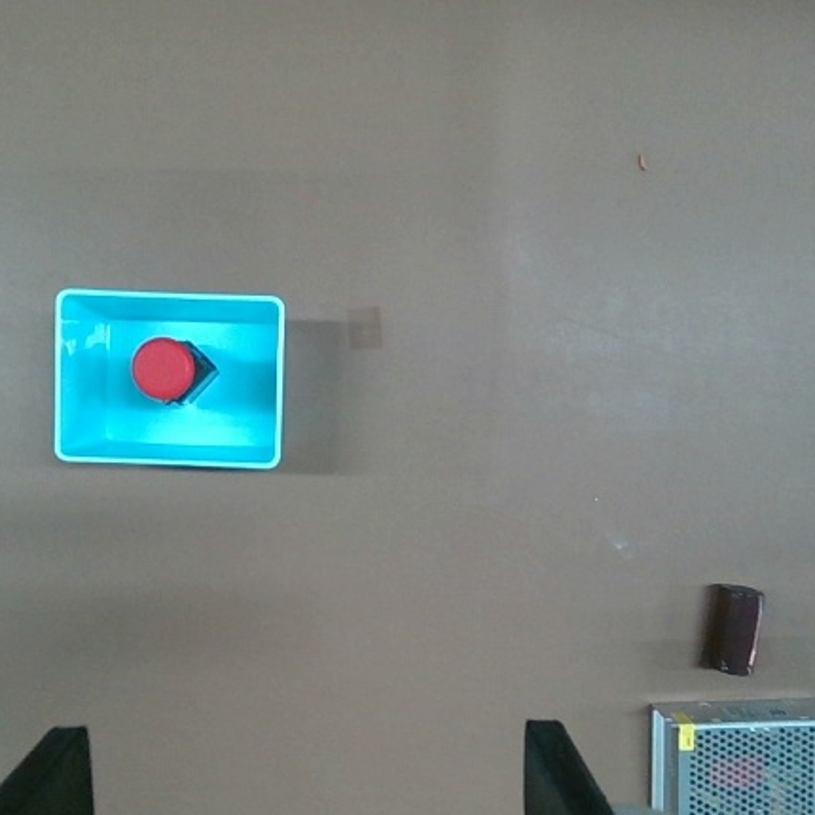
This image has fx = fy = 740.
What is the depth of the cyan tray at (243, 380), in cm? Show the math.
Physical size ≈ 15.1 cm
Edge pixels: (55, 375), (282, 383)
Apparent size = sqrt((282 - 55)^2 + (383 - 375)^2) = 227 px
Depth = focal length * physical size / apparent size = 740 * 15.1 / 227 = 49.2 cm
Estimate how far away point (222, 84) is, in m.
0.512
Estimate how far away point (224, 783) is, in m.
0.550
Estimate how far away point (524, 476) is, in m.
0.534
